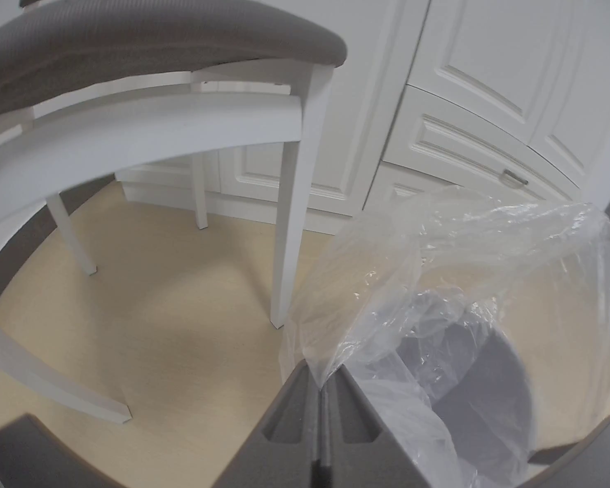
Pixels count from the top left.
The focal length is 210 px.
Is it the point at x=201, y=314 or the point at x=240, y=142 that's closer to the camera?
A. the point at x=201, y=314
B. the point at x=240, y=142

B

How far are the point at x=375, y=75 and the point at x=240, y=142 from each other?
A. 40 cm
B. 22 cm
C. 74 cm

A

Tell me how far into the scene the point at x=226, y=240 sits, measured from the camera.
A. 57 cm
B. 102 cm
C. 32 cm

A

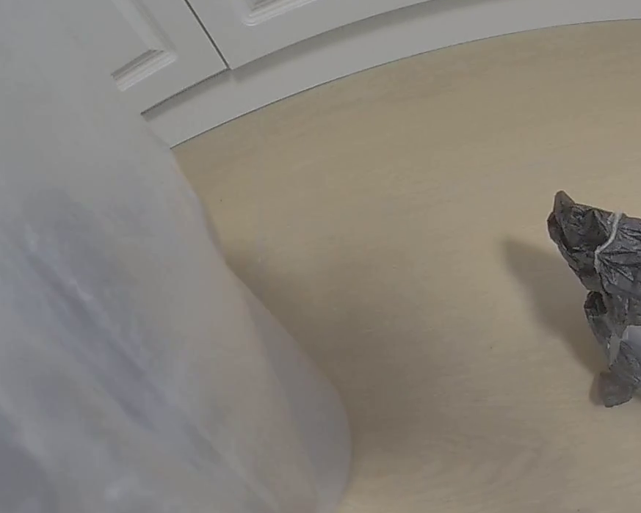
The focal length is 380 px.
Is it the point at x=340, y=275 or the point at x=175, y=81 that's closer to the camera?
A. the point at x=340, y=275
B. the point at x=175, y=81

A

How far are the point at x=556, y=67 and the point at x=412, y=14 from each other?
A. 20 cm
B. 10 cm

A

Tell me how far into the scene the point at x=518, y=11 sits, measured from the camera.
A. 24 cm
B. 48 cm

B

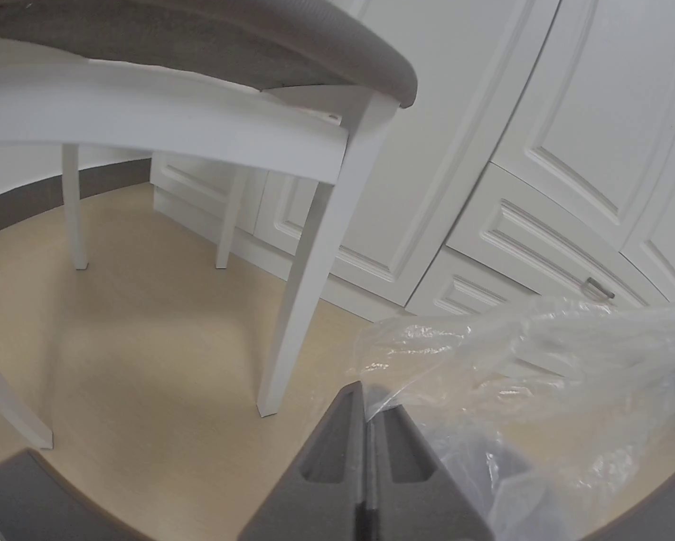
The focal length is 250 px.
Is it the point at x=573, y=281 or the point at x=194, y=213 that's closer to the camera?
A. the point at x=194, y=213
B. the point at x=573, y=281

B

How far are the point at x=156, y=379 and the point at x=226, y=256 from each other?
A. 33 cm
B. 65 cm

A

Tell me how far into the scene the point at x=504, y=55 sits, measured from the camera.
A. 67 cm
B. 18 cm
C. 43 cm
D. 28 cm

D

